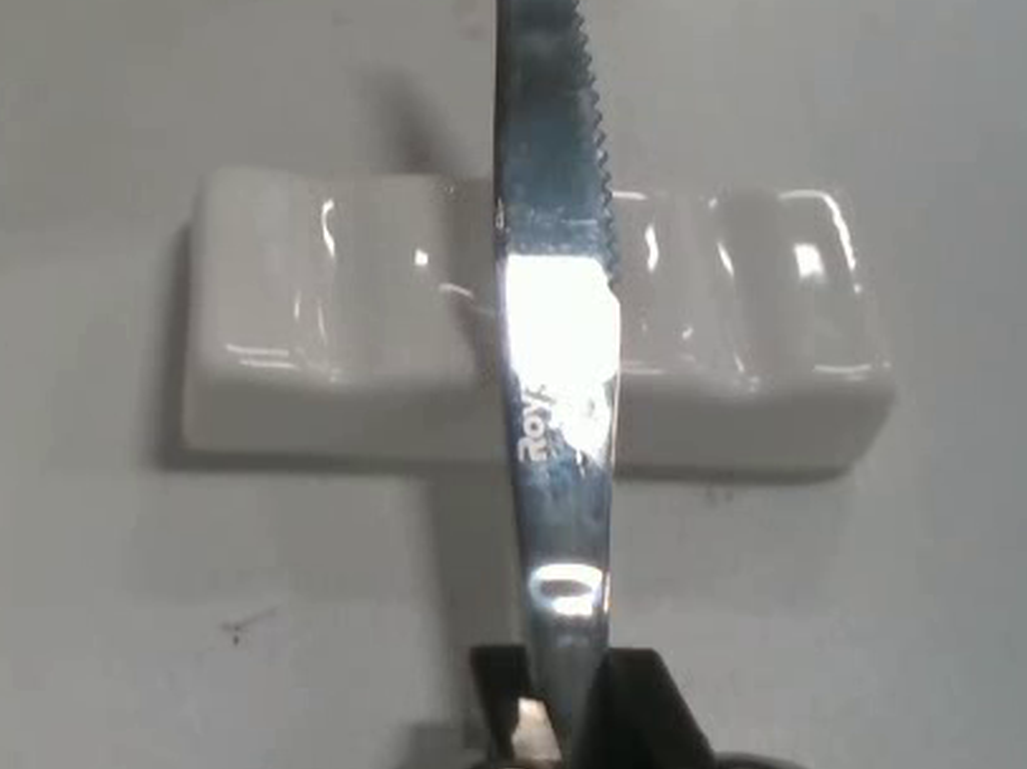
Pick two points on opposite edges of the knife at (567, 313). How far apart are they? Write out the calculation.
Actual size ≈ 1.4 cm
Endpoints: (501, 317), (617, 311)
Size in the image = sqrt((617 - 501)^2 + (317 - 311)^2) = 116 px
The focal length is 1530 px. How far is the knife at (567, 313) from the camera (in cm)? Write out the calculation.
Depth = focal length * actual size / size in the image = 1530 * 1.4 / 116 = 18.5 cm
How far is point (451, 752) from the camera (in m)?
0.222
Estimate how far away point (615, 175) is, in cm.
26.4
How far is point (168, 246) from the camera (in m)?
0.253
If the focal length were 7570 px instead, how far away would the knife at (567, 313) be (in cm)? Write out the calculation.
Depth = focal length * actual size / size in the image = 7570 * 1.4 / 116 = 91.4 cm
